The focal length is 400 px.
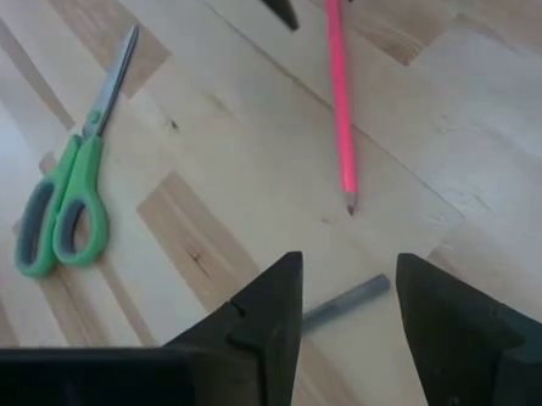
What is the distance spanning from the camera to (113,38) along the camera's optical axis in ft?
1.073

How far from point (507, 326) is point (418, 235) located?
5.25 inches

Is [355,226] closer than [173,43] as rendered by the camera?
Yes

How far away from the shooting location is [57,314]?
0.276 metres

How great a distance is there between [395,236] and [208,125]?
0.140m

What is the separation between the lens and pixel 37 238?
0.298 m

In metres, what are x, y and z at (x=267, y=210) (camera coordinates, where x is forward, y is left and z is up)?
(0.230, 0.001, -0.005)

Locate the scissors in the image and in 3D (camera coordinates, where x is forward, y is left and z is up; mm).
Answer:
(67,186), at (293, 140, 12)

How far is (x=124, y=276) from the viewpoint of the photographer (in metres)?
0.261

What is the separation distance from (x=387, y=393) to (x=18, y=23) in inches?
17.07

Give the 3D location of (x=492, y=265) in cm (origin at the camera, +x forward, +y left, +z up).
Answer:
(17.3, -10.2, -2.9)

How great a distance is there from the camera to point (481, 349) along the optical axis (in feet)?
0.198

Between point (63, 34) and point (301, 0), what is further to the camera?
point (63, 34)

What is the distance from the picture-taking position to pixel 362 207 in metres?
0.207

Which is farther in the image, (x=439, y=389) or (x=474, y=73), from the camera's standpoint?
(x=474, y=73)

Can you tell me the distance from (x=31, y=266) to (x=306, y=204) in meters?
0.191

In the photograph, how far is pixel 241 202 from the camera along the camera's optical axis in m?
0.239

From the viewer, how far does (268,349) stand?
63mm
